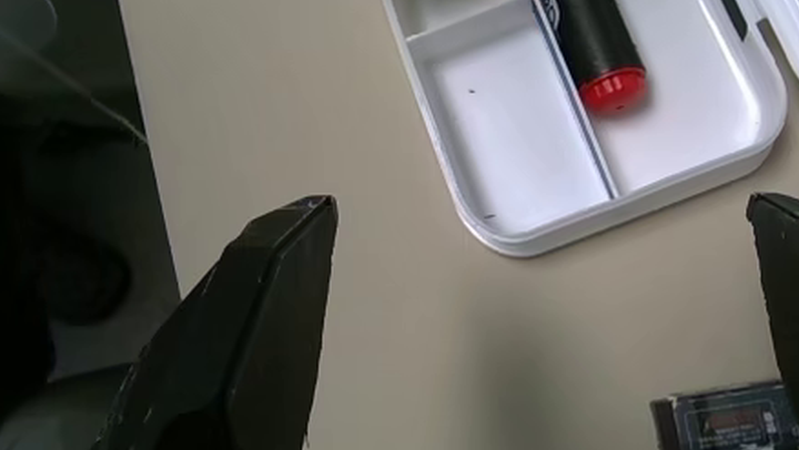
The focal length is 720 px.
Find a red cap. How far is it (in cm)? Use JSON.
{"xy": [617, 90], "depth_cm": 18.0}
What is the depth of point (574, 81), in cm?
18.8
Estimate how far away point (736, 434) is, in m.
0.158
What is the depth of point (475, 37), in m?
0.203
